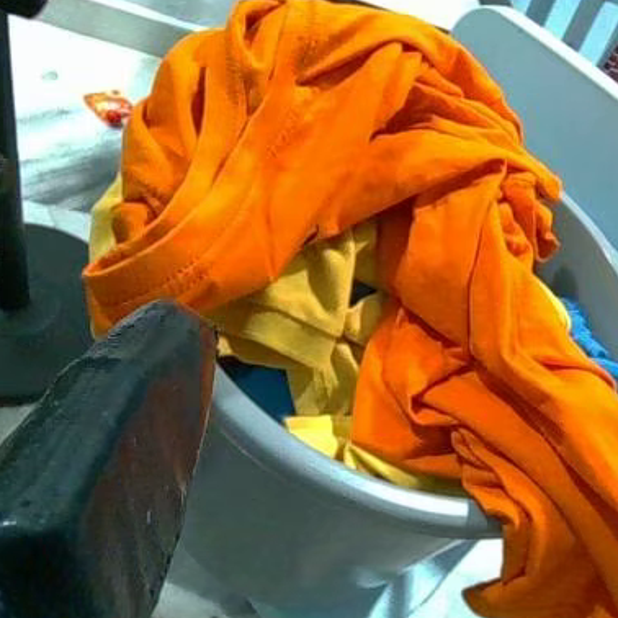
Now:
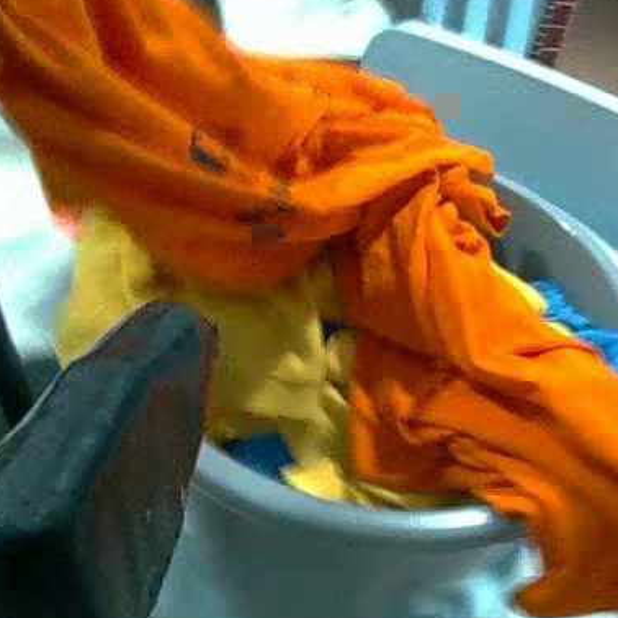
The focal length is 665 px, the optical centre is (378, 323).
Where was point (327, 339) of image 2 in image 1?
[355, 300]
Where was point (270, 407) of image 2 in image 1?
[283, 345]
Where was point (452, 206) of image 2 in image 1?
[508, 207]
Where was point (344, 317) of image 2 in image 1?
[377, 281]
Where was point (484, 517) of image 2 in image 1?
[464, 510]
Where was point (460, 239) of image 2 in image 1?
[509, 238]
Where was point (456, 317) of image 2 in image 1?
[489, 312]
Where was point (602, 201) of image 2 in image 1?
out of view
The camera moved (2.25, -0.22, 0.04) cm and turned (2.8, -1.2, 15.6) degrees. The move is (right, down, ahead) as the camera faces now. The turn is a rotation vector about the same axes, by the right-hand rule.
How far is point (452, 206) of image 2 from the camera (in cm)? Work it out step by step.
In image 1: (508, 207)
Lens distortion: small
Corrected for the turn = (508, 207) rotated by (-2.8, 1.2, -15.6) degrees = (490, 207)
Disparity in x = 490 - 452 = 38 px
Pixels from centre = 490 - 378 = 112 px
Depth = (focal length * move right - pixels from centre * move ahead) / disparity = (665 * 2.25 - 112 * 0.04) / 38 = (1496.25 - 4.48) / 38 = 1491.77 / 38 = 39.3 cm
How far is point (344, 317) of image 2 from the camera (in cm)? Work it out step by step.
In image 1: (377, 281)
Lens distortion: small
Corrected for the turn = (377, 281) rotated by (-2.8, 1.2, -15.6) degrees = (384, 313)
Disparity in x = 384 - 344 = 40 px
Pixels from centre = 384 - 378 = 6 px
Depth = (focal length * move right - pixels from centre * move ahead) / disparity = (665 * 2.25 - 6 * 0.04) / 40 = (1496.25 - 0.24) / 40 = 1496.01 / 40 = 37.4 cm
